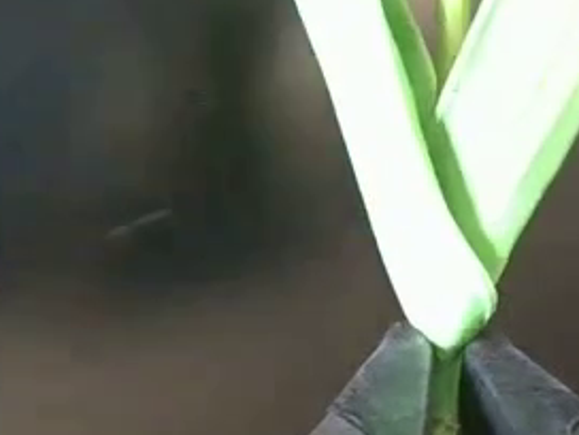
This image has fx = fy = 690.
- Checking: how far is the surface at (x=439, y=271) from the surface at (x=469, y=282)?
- 4 millimetres
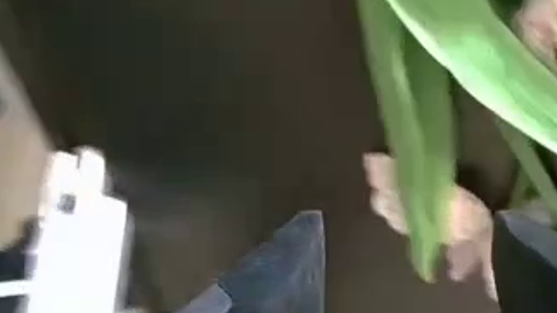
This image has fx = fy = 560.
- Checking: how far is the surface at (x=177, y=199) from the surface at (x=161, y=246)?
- 24 millimetres
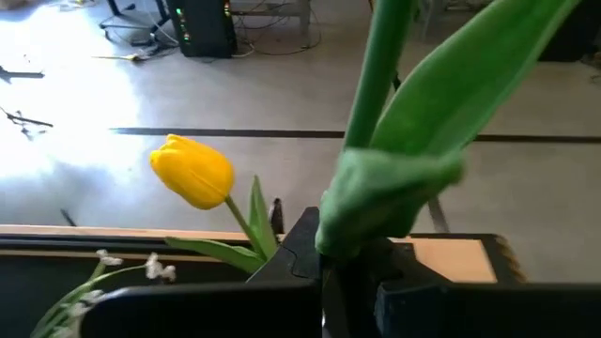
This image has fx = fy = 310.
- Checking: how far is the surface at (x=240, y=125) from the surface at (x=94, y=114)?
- 1127 millimetres
